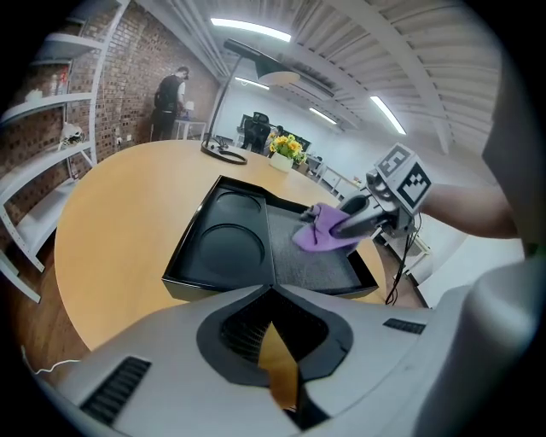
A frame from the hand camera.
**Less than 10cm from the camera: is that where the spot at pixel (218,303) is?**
yes

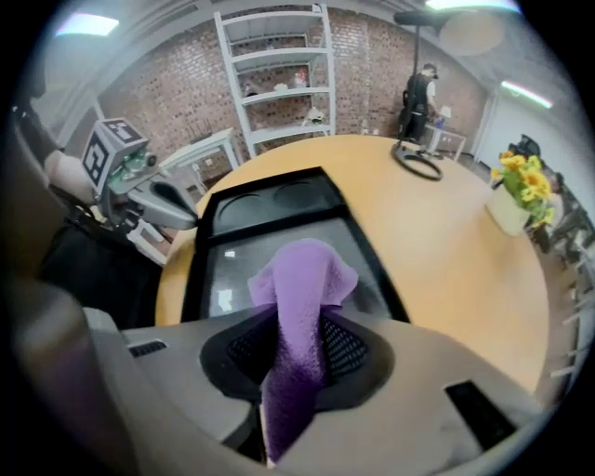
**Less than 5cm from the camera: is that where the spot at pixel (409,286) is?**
no

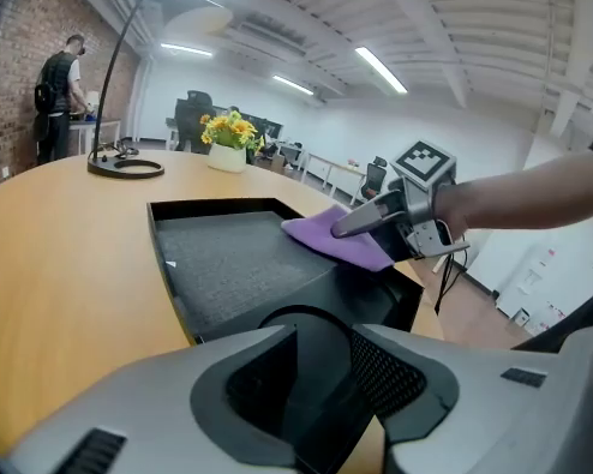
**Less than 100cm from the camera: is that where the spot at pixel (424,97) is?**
no

